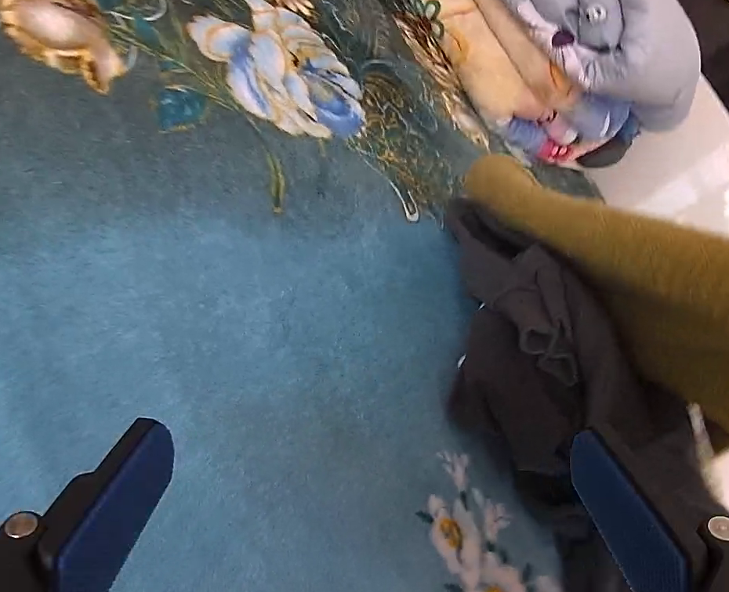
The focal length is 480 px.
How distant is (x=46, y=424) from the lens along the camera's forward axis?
152mm

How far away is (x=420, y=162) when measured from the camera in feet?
1.650

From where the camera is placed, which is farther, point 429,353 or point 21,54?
point 429,353

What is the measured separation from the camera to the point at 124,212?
0.222 meters

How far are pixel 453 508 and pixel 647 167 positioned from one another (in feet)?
4.912

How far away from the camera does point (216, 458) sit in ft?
0.661

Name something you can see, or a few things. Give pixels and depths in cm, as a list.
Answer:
- bed (125,279): 20.8 cm

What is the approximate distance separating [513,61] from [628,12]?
21.8cm

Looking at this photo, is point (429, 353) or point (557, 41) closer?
point (429, 353)

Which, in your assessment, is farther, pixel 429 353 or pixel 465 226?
pixel 465 226

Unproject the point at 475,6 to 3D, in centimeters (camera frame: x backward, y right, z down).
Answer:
(-71.0, 19.2, -49.7)

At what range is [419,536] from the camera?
0.868 ft

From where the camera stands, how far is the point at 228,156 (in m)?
0.296

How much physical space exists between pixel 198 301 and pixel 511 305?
0.772 feet

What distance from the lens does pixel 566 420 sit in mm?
332

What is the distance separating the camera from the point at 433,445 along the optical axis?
0.310 metres

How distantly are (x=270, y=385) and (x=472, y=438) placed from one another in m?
0.175

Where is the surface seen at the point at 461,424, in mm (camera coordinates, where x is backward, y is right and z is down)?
(-338, 70, 93)
